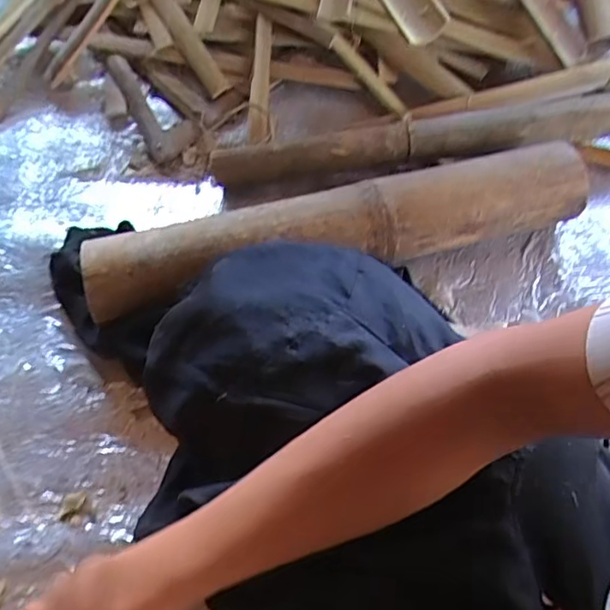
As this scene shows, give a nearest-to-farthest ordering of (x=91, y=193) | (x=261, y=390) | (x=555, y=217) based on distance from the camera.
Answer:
1. (x=261, y=390)
2. (x=555, y=217)
3. (x=91, y=193)

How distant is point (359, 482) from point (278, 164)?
17.41 inches

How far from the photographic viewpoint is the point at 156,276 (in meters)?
0.57

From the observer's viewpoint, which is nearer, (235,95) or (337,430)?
(337,430)

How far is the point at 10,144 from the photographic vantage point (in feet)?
2.47

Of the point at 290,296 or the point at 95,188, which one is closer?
the point at 290,296

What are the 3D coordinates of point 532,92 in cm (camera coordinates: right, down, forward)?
(27.5, -25.7, 70.2)

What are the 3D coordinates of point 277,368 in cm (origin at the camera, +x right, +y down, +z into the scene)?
(-2.0, 4.5, 41.3)

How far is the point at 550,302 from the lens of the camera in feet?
2.05

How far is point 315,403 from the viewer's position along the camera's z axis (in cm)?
40.8

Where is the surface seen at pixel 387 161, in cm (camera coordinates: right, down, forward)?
(9.7, -16.9, 68.4)

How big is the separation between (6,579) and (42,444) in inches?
4.76

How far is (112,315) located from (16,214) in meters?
0.24

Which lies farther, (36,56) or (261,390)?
(36,56)

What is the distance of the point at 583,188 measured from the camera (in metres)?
0.61

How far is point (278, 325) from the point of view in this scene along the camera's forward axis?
0.43m

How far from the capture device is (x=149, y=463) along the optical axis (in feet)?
1.86

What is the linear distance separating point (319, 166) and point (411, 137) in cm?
11.1

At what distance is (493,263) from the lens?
0.65m

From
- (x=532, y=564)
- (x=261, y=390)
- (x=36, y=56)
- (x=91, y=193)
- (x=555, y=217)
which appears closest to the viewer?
(x=532, y=564)

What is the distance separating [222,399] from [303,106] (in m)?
0.51

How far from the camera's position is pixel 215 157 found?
0.68 meters

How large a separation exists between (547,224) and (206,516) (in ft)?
1.60
